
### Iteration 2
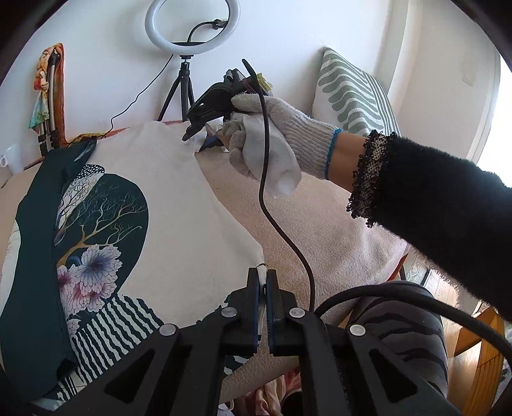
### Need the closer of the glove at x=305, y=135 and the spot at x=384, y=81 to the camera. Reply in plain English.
It looks like the glove at x=305, y=135 is nearer.

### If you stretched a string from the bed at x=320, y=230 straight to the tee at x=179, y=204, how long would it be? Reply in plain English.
7.1 in


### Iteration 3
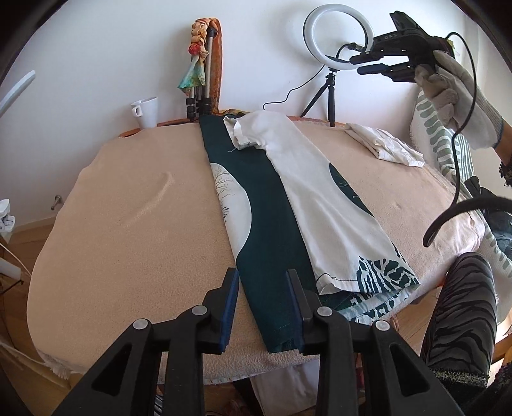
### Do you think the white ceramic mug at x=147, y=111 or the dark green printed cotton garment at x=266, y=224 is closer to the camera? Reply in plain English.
That's the dark green printed cotton garment.

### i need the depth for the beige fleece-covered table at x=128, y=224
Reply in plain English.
About 8.6 in from the camera.

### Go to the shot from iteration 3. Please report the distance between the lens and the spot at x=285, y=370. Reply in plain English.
Depth: 14.7 in.

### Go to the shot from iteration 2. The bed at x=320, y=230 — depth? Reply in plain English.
9.6 in or so.


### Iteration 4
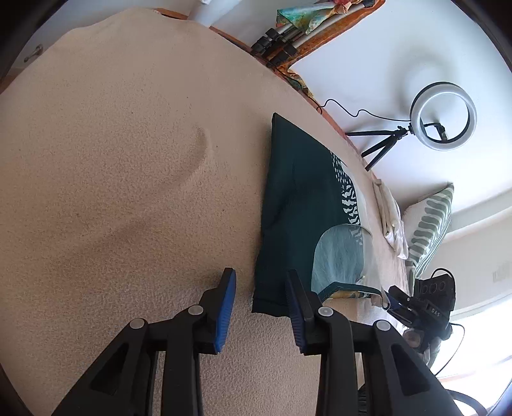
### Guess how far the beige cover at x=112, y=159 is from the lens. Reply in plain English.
It's about 3.7 in away.

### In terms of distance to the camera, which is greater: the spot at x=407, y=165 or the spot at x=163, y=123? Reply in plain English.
The spot at x=407, y=165 is the more distant one.

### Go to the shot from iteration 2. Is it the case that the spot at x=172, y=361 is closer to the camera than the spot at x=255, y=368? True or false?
True.

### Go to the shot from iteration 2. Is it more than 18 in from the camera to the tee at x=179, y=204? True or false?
False.

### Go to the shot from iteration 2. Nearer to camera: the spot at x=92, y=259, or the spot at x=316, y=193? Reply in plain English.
The spot at x=92, y=259 is nearer the lens.

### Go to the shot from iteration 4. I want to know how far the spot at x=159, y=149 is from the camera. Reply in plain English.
Approximately 4.6 in.

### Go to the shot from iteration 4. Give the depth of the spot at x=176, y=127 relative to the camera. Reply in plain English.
It's roughly 5.2 in from the lens.

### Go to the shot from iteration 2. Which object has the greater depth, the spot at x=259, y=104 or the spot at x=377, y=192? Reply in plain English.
My answer is the spot at x=259, y=104.

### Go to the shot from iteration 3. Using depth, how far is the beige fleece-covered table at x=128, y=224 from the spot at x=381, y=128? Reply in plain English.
Roughly 40.3 in in a straight line.

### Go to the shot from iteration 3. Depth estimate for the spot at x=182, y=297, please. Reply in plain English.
I'd say 6.5 in.

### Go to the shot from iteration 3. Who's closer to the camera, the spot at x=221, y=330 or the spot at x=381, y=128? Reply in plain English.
Going with the spot at x=221, y=330.

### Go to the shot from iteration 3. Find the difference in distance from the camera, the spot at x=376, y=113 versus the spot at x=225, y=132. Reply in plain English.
9.8 in farther.

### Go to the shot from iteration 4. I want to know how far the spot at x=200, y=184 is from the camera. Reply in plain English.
Roughly 5.2 in.

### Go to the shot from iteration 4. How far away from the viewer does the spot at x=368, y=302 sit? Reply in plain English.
10.5 in from the camera.

